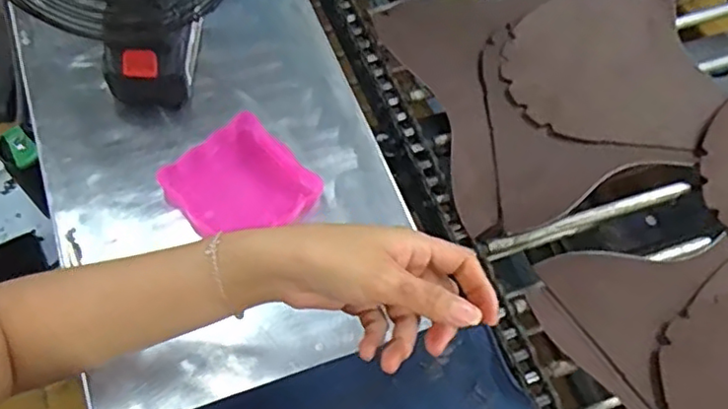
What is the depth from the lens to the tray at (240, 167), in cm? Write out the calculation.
Edges: (189, 222), (290, 150)
Physical size parallel to the image plane ≈ 10.9 cm
Size in pixels = √((290 - 189)² + (222 - 150)²) = 124 px
Focal length ≈ 620 px
Distance = focal length · physical size / size in pixels = 620 · 10.9 / 124 = 54.5 cm
